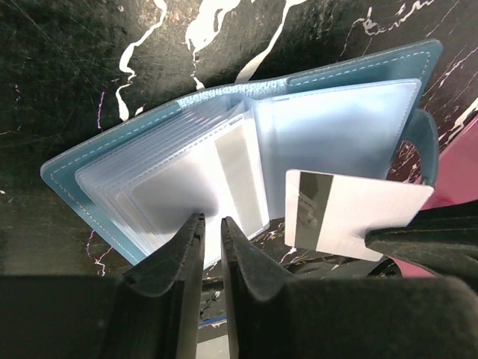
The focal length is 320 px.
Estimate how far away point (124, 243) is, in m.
0.166
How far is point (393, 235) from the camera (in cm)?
14.8
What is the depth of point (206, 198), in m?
0.140
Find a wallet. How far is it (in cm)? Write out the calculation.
Pixel: (201, 156)
Endpoints: (85, 220), (417, 101)
Size in pixels = sqrt((417 - 85)**2 + (220 - 101)**2) = 353 px
True size ~ 14.4 cm
Distance from the camera = focal length * true size / size in pixels = 320 * 14.4 / 353 = 13.1 cm
